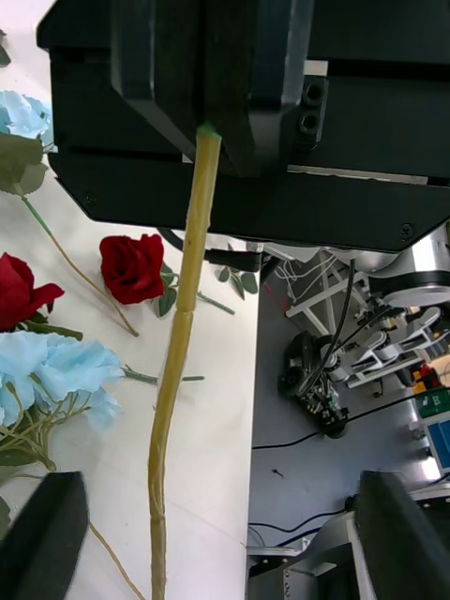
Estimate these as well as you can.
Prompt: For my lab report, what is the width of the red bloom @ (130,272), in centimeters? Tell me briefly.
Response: Looks like 7.1 cm.

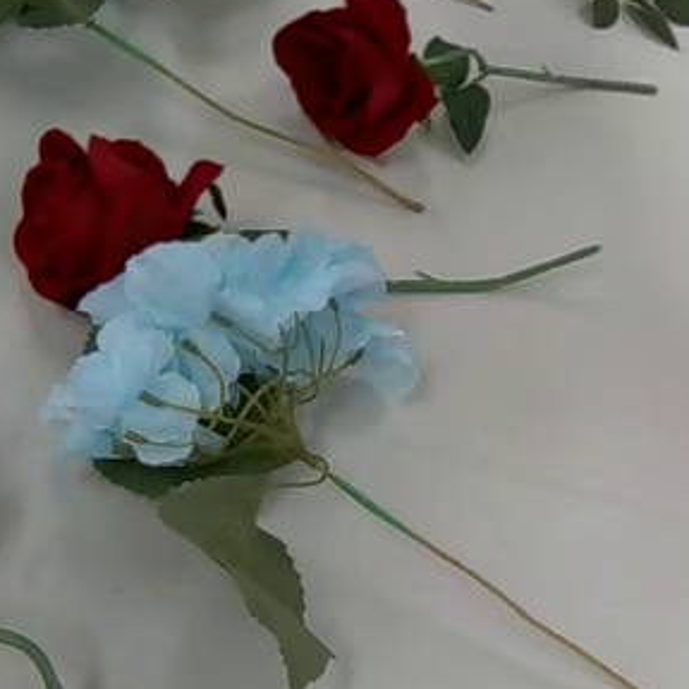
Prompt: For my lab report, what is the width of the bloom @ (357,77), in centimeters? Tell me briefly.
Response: Looks like 7.1 cm.

